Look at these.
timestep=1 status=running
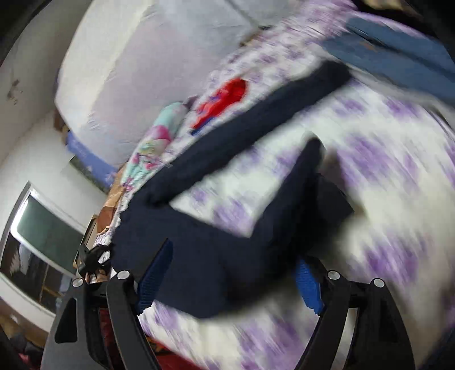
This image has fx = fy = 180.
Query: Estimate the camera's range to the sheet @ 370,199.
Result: The depth is 99 millimetres.
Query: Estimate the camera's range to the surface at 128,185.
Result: Somewhere near 864 millimetres.
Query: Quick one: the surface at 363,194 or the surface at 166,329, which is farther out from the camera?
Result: Farther: the surface at 166,329
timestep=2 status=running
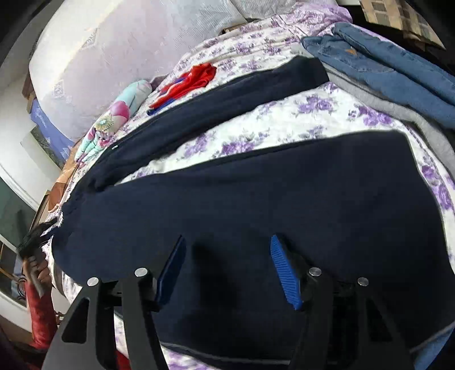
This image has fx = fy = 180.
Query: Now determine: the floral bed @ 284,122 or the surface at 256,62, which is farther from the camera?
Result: Looks like the surface at 256,62.
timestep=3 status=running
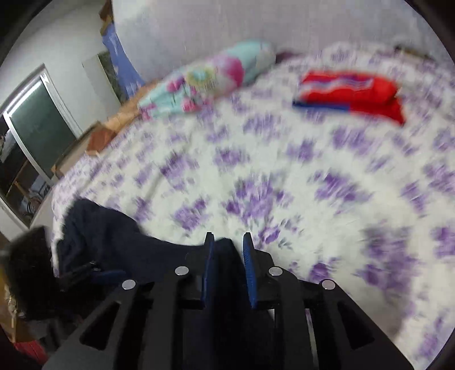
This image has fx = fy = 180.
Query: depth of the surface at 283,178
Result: 195 millimetres.
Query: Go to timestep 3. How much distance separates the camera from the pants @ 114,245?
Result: 189 millimetres.
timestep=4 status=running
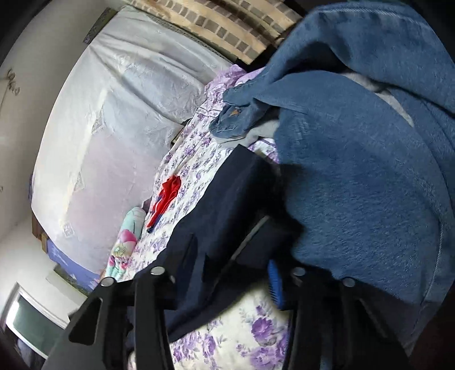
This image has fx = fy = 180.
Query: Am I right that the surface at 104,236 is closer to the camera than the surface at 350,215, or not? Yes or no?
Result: no
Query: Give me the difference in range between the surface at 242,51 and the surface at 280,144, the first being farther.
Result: About 331 millimetres.
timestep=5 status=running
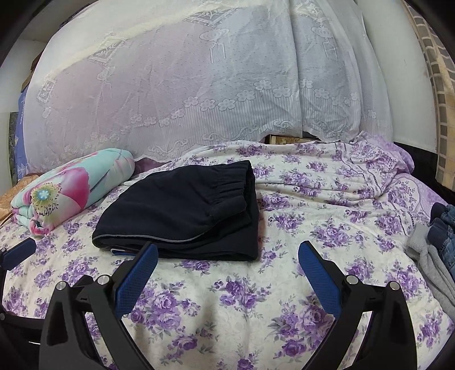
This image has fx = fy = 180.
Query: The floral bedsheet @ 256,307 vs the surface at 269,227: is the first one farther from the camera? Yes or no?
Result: no
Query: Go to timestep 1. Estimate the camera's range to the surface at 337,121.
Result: Estimated at 161 millimetres.
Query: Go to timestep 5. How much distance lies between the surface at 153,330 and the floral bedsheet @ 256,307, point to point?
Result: Best guess: 105 millimetres.
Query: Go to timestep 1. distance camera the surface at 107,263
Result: 437 millimetres or so.
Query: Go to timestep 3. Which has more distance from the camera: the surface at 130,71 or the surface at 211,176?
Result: The surface at 130,71.
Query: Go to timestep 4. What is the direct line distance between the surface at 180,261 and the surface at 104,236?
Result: Approximately 1365 millimetres.
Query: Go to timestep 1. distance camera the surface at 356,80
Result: Somewhere near 164 millimetres.
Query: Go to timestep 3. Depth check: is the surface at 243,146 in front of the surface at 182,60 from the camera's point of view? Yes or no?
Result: yes
